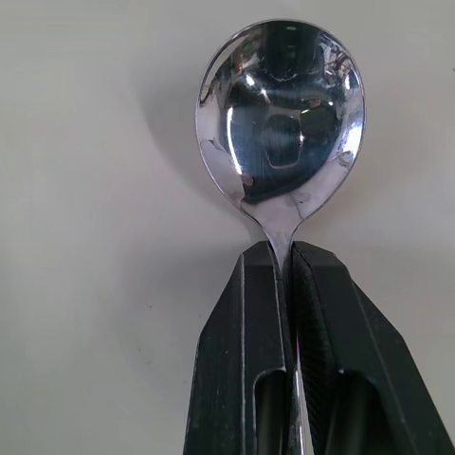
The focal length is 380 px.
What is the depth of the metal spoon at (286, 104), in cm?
9.7
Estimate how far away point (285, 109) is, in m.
0.10
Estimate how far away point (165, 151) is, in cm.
11.7
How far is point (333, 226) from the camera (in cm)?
11.0
